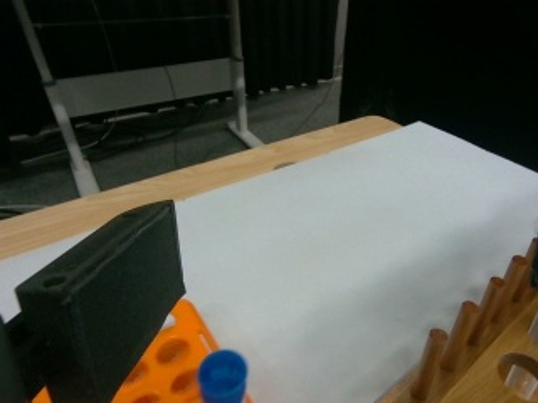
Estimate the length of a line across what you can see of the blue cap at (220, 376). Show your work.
Actual size ≈ 1.5 cm
Edges: (199, 376), (246, 376)
Size in the image = 246 − 199 = 47 px
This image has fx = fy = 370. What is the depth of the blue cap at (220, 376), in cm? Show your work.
Depth = focal length × actual size / size in the image = 370 × 1.5 / 47 = 11.8 cm
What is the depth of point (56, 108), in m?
1.36
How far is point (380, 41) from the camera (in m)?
1.33
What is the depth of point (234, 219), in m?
0.37
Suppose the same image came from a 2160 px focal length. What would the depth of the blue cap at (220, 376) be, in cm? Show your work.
Depth = focal length × actual size / size in the image = 2160 × 1.5 / 47 = 68.9 cm
